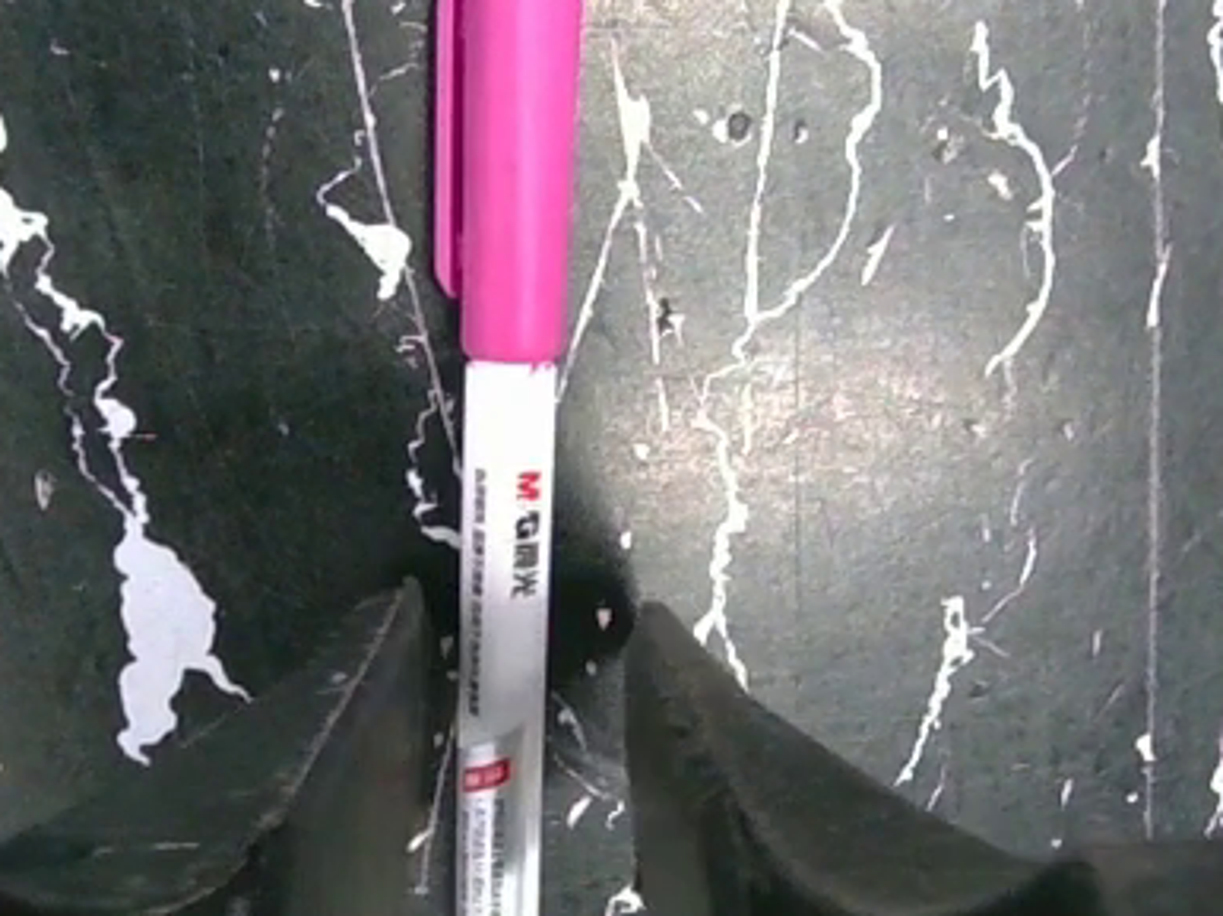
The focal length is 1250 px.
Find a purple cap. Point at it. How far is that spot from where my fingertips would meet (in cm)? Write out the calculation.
Where the fingertips would meet: at (517, 622), depth ~ 14.9 cm
Purple cap: at (508, 14), depth ~ 12.1 cm
Forward = object depth - fingertip depth = 12.1 - 14.9 = -2.8 cm
Right of the fingertips ~ -0.1 cm
Down from the fingertips ~ -6.3 cm
Total distance = sqrt(forward**2 + right**2 + down**2) = sqrt((-2.8)**2 + (-0.1)**2 + (-6.3)**2) = 6.9 cm
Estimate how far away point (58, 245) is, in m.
0.13
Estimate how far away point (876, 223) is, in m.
0.14
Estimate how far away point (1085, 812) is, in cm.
17.4
